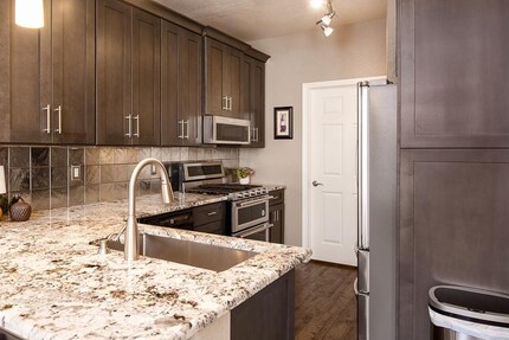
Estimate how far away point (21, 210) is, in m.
2.395
